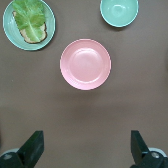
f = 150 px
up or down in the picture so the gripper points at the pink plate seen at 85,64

Up.

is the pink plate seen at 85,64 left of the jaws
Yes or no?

Yes.

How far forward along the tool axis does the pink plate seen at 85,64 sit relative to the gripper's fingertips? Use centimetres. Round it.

Around 44 cm.

